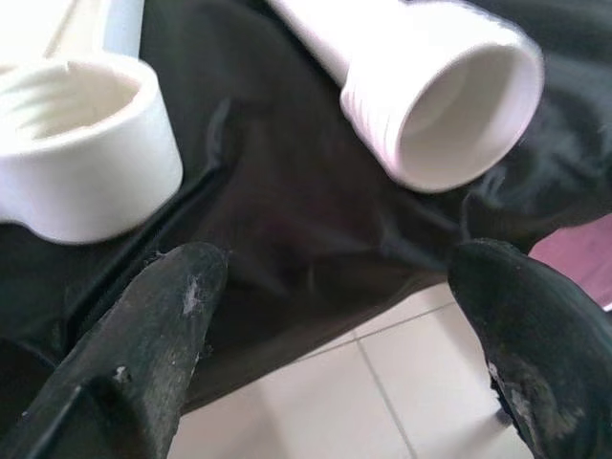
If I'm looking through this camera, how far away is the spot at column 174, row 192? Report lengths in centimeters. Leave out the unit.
12.8

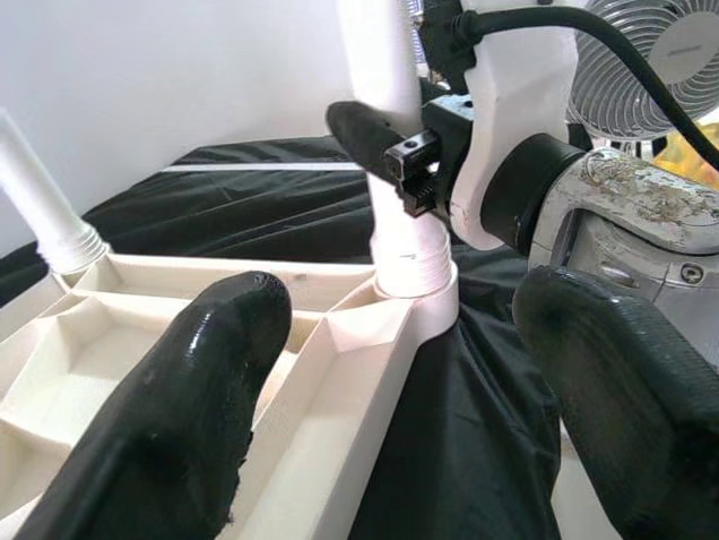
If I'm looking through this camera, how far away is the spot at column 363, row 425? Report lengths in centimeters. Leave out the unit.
22.6

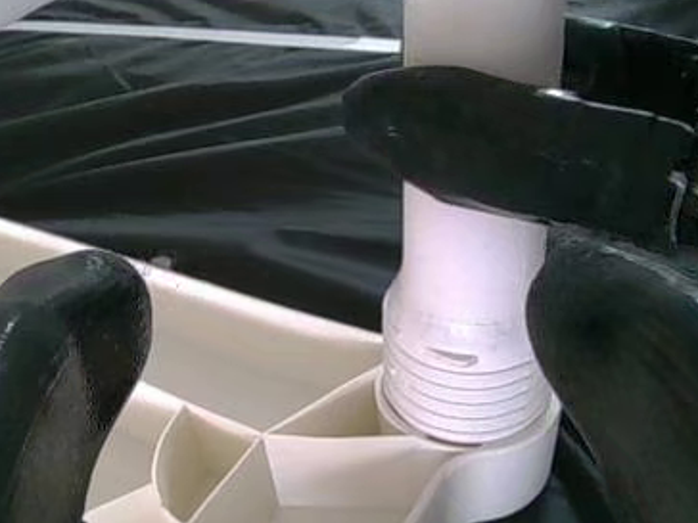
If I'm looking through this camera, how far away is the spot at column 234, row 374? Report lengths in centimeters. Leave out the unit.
27.5

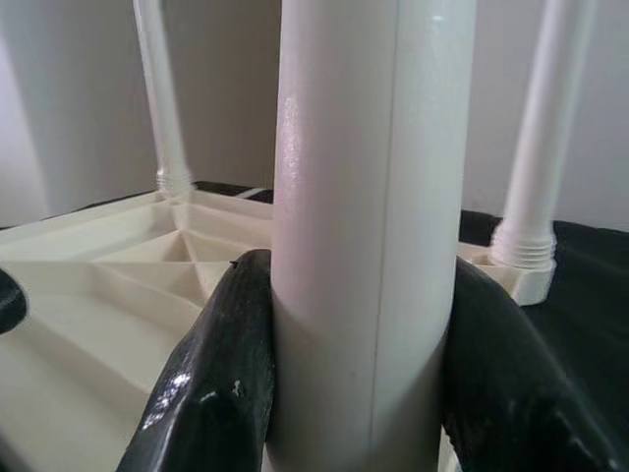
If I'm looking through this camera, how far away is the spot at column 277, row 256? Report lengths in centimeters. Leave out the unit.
7.0

